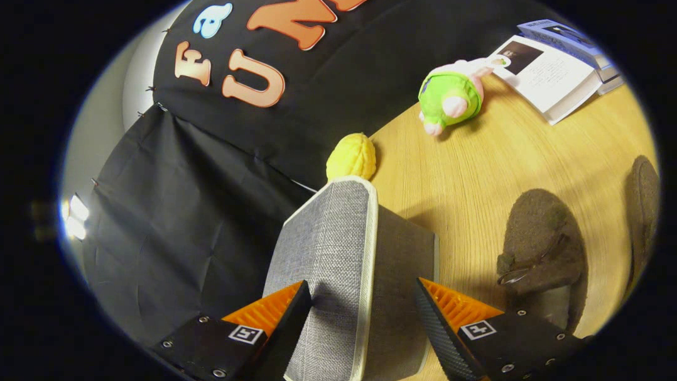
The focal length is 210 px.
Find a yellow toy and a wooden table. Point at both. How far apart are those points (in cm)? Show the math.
Yellow toy: at (352, 157), depth ≈ 49.7 cm
Wooden table: at (456, 177), depth ≈ 31.5 cm
Difference across the image ≈ 19.5 cm
Depth difference = 49.7 - 31.5 = 18.2 cm
Distance = sqrt(difference across the image^2 + depth difference^2) = sqrt(19.5^2 + 18.2^2) = 26.7 cm
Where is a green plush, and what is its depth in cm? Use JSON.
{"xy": [451, 97], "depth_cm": 26.0}
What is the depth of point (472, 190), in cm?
27.6
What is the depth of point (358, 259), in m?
0.15
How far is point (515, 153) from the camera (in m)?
0.23
